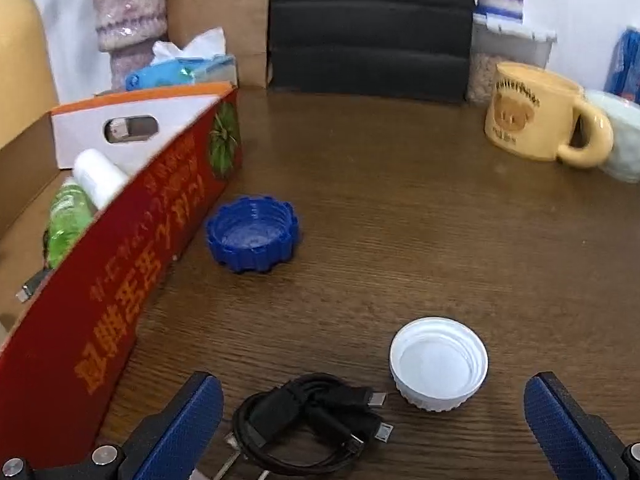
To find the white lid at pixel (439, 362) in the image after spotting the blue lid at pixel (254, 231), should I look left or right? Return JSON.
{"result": "right"}
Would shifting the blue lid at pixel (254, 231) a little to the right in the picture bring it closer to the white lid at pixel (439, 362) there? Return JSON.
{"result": "yes"}
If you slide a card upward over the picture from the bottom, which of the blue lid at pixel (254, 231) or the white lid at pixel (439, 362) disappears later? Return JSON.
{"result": "the blue lid"}
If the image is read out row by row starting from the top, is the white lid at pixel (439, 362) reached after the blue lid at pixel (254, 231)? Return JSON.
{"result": "yes"}
